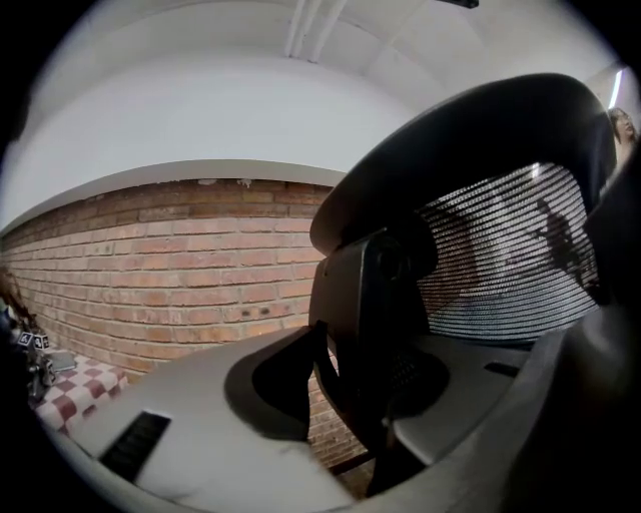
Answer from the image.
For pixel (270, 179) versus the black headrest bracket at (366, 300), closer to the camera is the black headrest bracket at (366, 300).
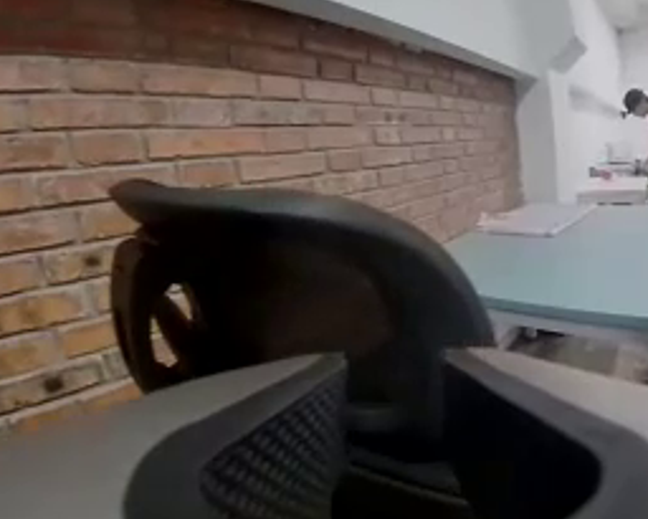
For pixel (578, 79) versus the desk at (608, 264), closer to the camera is the desk at (608, 264).
